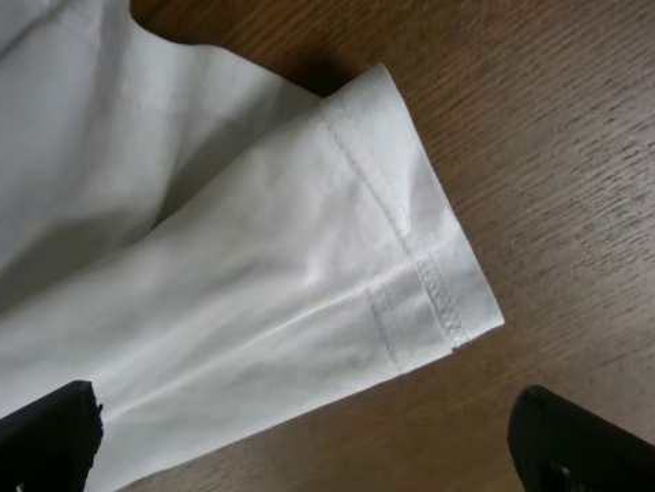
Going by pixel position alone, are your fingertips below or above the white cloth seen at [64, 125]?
below
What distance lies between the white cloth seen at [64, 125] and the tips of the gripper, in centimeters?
12.6 centimeters
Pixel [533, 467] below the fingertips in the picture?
yes
